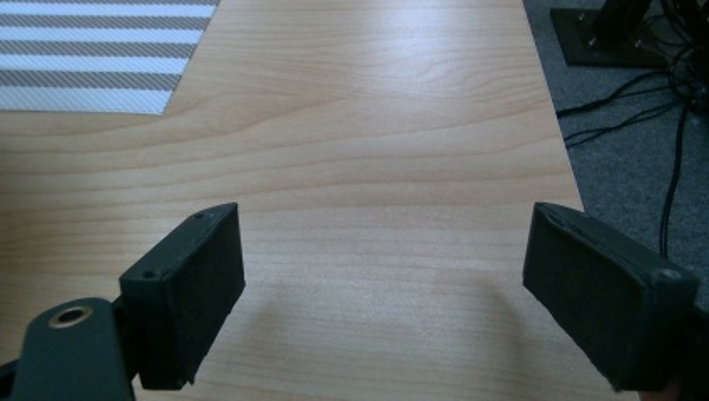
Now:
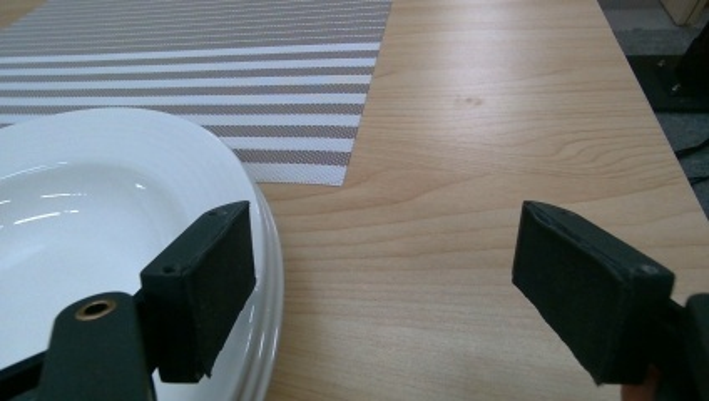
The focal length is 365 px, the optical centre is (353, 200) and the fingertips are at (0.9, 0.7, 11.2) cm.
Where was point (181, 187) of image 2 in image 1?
out of view
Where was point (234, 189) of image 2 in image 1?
out of view
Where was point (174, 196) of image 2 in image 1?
out of view
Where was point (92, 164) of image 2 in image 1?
out of view
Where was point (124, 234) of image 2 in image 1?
out of view
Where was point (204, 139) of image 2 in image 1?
out of view
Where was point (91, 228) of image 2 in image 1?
out of view
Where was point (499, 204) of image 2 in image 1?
[346, 132]
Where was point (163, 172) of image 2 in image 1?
out of view
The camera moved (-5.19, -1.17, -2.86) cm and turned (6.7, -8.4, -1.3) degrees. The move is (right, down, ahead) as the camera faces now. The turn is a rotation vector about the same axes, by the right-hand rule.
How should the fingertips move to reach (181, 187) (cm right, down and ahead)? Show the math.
In image 1: out of view, so can't triangulate
Estimated depth ~ 14.3 cm
Right of the camera = (x - centre x) * depth / focal length = (181 - 353) * 14.3 / 365 = -6.7 cm
Down from the camera = (y - centre y) * depth / focal length = (187 - 200) * 14.3 / 365 = -0.5 cm
From the fingertips = (right, down, depth) - fingertips = (-6.7, -0.5, 14.3) - (0.9, 0.7, 11.2) = (-7.6, -1.2, 3.1) cm
Is that point where the fingertips would close? no
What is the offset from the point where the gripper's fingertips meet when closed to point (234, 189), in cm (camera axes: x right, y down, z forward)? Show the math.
In image 1: out of view, so can't triangulate
Estimated depth ~ 13.5 cm
Right of the camera = (x - centre x) * depth / focal length = (234 - 353) * 13.5 / 365 = -4.4 cm
Down from the camera = (y - centre y) * depth / focal length = (189 - 200) * 13.5 / 365 = -0.4 cm
From the fingertips = (right, down, depth) - fingertips = (-4.4, -0.4, 13.5) - (0.9, 0.7, 11.2) = (-5.3, -1.1, 2.3) cm
Is that point where the fingertips would close? no
